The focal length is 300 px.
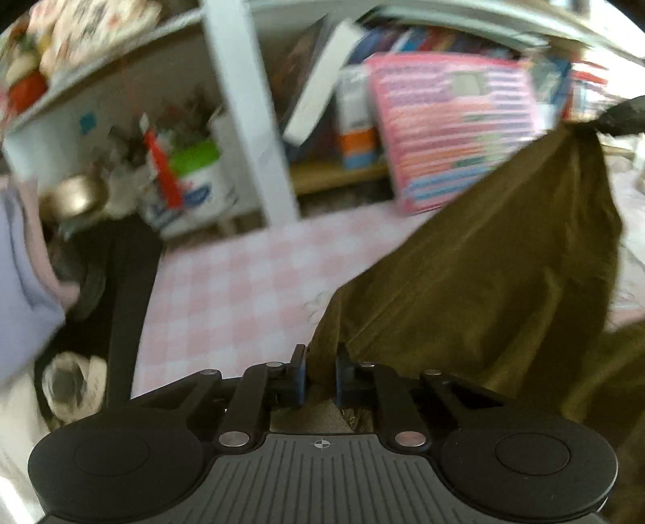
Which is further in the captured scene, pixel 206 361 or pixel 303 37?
pixel 303 37

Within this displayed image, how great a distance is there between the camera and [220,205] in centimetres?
42.1

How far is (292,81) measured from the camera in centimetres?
30.4

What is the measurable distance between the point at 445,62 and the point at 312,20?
0.268 m

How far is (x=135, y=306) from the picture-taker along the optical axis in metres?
0.299

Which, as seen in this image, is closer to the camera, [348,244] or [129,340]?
[129,340]

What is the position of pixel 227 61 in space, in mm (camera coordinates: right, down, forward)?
(-98, -221, 237)

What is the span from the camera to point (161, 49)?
1.272 ft

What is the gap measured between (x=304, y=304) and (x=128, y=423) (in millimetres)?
237

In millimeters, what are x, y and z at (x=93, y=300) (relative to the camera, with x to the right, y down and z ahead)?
(-254, 25, 260)

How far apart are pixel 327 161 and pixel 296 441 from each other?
407mm

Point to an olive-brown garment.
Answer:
[484, 290]

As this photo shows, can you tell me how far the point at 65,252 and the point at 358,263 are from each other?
1.049ft

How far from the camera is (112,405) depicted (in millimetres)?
212

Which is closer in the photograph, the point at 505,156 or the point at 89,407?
the point at 89,407

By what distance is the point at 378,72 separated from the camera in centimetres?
30.1

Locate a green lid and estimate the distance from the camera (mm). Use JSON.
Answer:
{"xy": [195, 159], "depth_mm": 374}

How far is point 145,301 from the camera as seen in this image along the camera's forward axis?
0.322 metres

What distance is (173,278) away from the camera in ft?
1.154

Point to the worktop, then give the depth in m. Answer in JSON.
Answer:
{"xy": [242, 282], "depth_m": 0.325}
